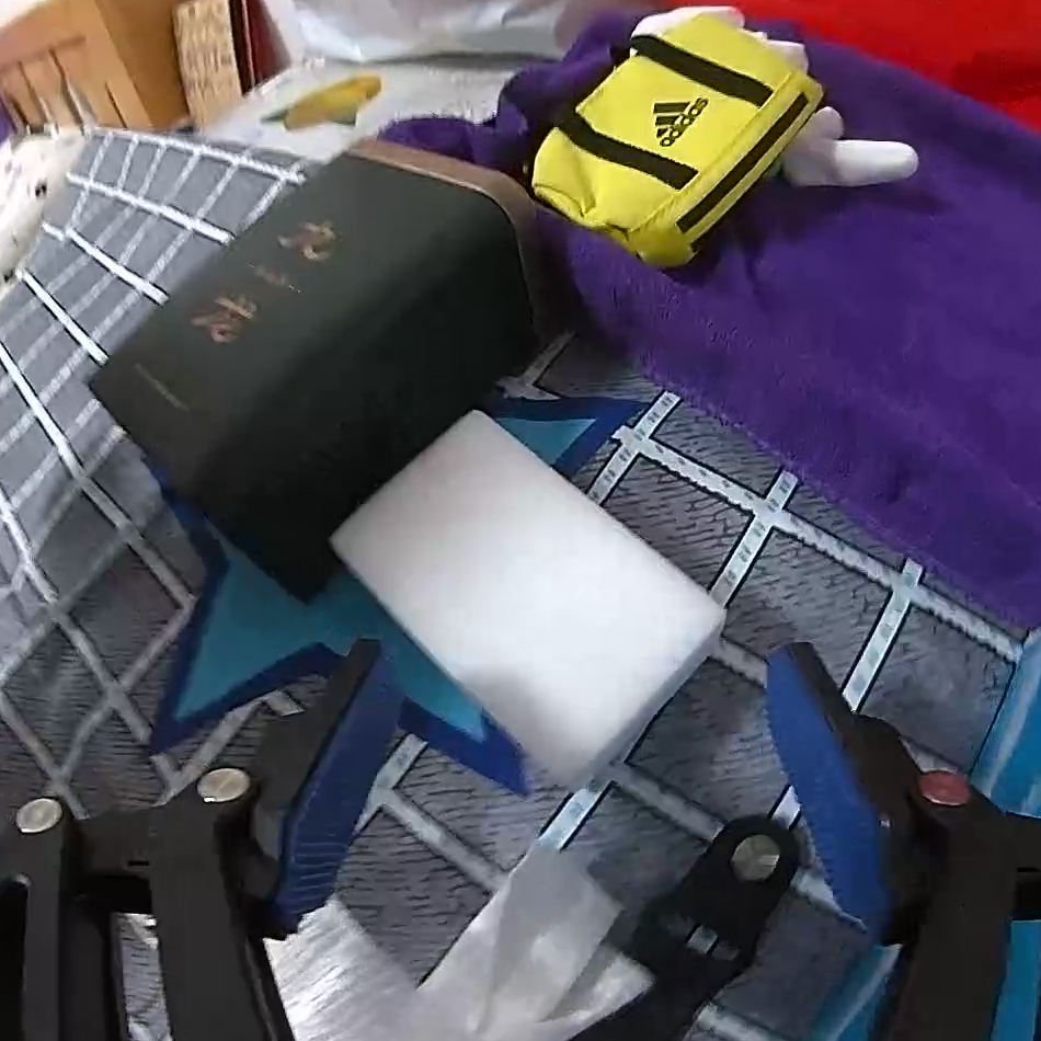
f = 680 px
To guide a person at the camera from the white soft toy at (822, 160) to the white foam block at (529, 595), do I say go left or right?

Left.

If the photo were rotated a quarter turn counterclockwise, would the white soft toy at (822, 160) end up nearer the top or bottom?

Top.

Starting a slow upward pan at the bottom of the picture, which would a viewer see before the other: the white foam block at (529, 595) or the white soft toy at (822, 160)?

The white foam block.

